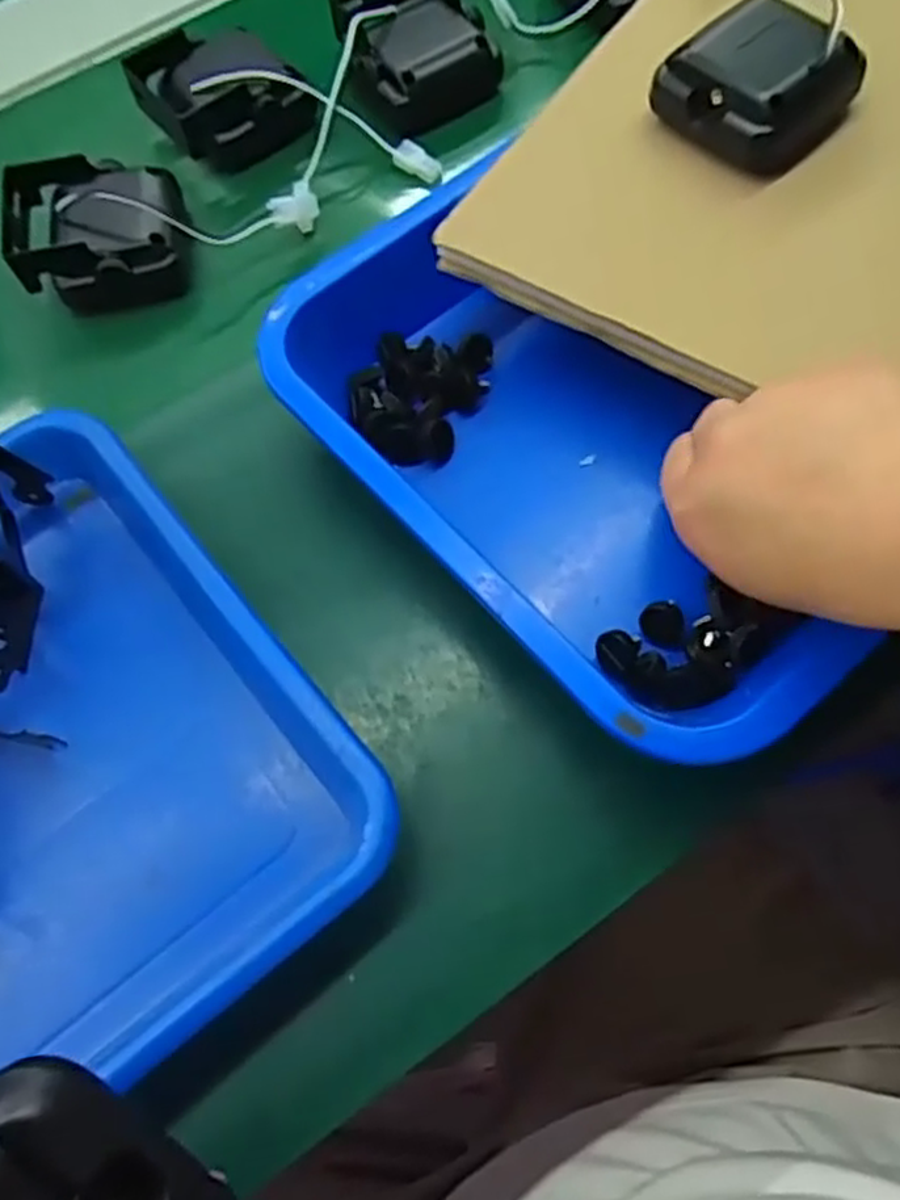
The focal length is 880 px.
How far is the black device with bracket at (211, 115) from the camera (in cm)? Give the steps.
Opposite edges: (155, 124), (281, 58)
Physical span ≈ 7.7 cm
Apparent span = √((281 - 155)² + (124 - 58)²) = 142 px
Distance from the camera = focal length × physical span / apparent span = 880 × 7.7 / 142 = 47.7 cm
